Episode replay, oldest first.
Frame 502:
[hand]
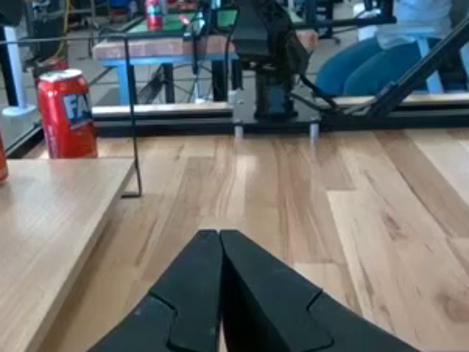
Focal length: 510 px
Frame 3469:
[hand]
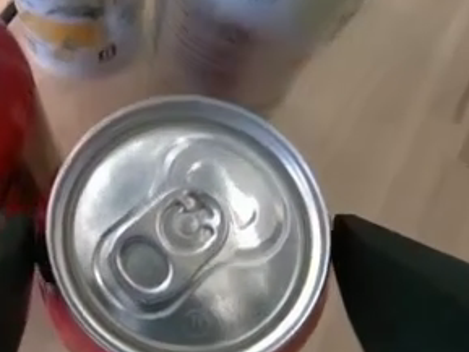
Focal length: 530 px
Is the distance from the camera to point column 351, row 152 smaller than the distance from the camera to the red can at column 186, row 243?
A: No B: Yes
A
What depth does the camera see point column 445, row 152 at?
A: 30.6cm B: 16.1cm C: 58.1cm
A
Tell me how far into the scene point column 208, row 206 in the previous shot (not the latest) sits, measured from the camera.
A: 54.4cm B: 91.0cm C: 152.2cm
A
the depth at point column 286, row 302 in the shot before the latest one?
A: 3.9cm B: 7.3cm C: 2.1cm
B
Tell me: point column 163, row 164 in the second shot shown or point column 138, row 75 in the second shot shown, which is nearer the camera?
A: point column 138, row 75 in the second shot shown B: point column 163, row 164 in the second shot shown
B
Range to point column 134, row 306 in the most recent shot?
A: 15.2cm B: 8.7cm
B
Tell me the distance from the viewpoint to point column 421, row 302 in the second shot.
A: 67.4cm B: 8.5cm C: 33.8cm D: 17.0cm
B
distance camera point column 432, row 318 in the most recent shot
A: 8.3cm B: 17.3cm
A
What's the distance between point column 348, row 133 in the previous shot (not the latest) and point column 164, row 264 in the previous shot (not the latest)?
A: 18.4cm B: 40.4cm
B
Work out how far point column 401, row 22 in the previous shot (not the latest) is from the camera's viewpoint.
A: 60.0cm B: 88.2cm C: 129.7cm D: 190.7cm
D
